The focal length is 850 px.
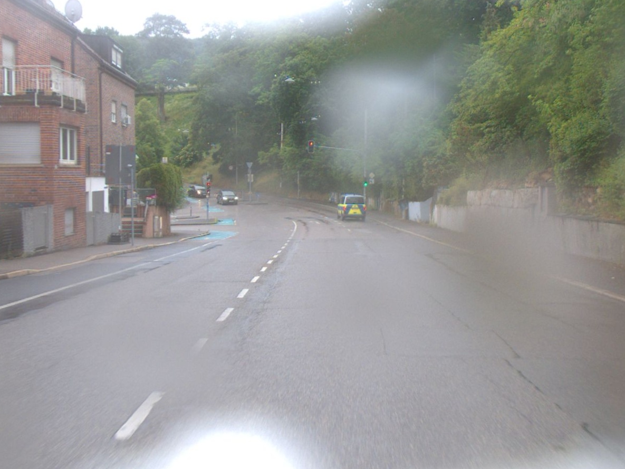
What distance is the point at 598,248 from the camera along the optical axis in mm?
22279

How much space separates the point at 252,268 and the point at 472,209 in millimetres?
21834

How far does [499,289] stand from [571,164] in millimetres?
9487

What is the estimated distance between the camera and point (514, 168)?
117 feet

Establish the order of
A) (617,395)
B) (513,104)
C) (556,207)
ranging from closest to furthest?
(617,395), (556,207), (513,104)

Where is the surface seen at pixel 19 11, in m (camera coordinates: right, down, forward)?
(-10.31, -7.47, 29.79)

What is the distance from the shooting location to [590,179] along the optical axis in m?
24.0

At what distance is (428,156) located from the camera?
2253 inches

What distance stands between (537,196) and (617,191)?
31.7 feet

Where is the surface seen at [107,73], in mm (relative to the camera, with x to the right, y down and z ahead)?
(-10689, -8040, 44243)

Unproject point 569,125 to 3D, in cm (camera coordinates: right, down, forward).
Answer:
(751, -304, 2477)

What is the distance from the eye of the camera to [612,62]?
855 inches

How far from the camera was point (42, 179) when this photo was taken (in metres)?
27.5

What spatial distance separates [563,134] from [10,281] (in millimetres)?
15684

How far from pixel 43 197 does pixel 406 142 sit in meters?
36.6

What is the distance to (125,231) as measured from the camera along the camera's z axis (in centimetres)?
3540

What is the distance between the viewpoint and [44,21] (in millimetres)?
32354

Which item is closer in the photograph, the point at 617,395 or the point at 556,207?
the point at 617,395

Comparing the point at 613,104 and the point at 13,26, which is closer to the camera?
the point at 613,104

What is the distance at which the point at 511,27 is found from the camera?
32.0 meters

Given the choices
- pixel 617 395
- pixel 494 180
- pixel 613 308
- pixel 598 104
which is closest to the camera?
pixel 617 395

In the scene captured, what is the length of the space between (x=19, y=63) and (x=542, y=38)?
1918cm

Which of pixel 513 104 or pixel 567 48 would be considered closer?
pixel 567 48
